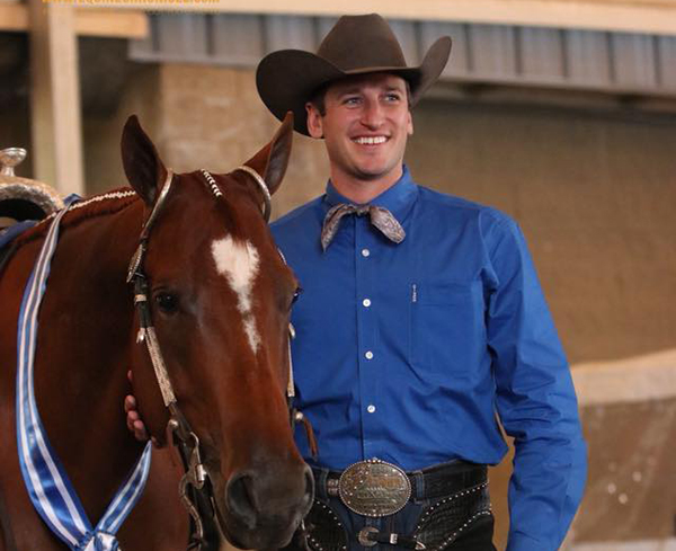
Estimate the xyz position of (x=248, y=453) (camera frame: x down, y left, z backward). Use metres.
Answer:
(0.27, 0.14, -3.84)

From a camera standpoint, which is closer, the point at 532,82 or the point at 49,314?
the point at 49,314

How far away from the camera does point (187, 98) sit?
12.8 metres

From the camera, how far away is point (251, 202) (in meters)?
4.45

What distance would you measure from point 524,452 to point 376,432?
30cm

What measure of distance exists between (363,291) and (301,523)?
736 millimetres

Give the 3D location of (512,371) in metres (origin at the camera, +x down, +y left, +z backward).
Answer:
(0.18, -0.33, -4.72)

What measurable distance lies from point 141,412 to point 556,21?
10.2 m

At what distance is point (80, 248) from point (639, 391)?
24.2 feet

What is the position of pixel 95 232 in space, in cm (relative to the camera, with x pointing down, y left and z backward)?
(-8, 47, -491)

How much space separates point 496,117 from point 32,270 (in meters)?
12.7

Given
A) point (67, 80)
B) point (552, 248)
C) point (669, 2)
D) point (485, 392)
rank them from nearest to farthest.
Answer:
point (485, 392), point (67, 80), point (669, 2), point (552, 248)

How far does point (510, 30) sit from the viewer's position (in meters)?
14.4

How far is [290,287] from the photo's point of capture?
13.8ft

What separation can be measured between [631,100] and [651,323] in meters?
1.87

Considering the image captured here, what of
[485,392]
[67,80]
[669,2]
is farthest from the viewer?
[669,2]

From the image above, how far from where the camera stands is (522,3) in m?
14.2

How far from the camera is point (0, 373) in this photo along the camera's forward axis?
16.6 feet

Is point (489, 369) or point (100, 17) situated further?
point (100, 17)

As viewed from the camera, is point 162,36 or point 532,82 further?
point 532,82

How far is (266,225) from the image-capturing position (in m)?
4.39

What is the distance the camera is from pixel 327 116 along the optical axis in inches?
205

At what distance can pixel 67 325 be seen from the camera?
486cm
